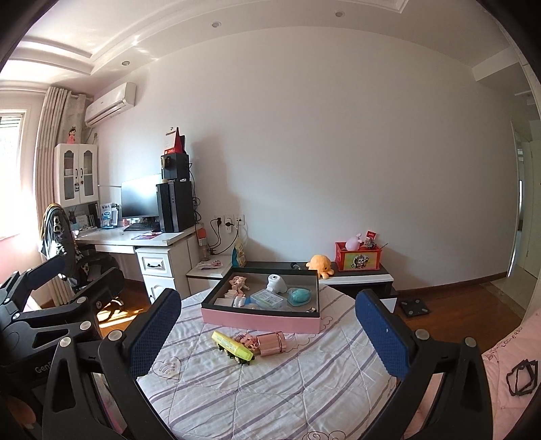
Q1. Tell me how far into the scene the point at (388, 320) sits, measured from the camera. Tell me briefly.
A1. Somewhere near 0.08 m.

Q2. Guess how far the point at (109, 174) is from the lens. Tell me briefly.
A2. The depth is 1.82 m.

Q3. Can you tell how far the point at (165, 348) is from the camera? Tell me briefly.
A3. 0.37 m from the camera.

